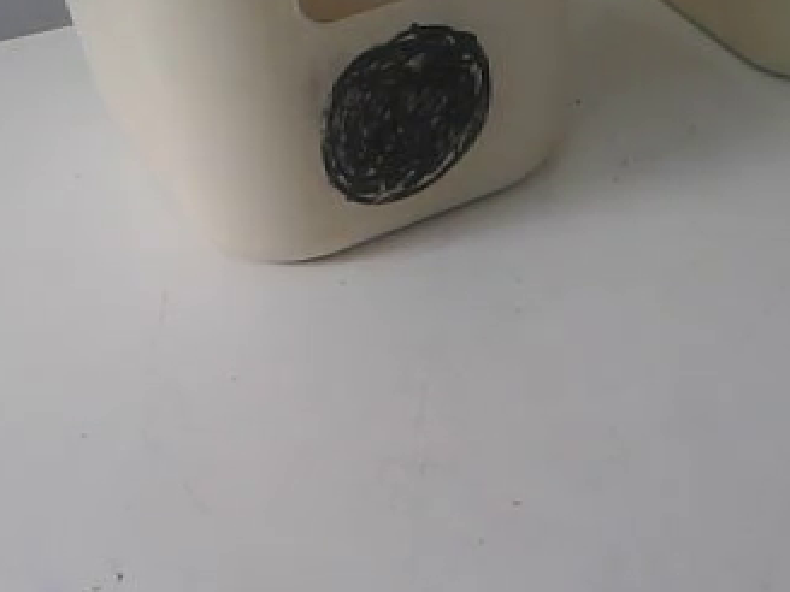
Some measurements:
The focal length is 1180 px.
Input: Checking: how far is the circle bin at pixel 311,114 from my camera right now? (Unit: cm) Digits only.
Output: 41.7
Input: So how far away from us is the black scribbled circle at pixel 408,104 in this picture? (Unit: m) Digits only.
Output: 0.429
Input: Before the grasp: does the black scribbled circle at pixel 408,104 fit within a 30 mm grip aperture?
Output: no
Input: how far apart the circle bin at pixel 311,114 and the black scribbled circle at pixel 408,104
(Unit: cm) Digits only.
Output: 3.8
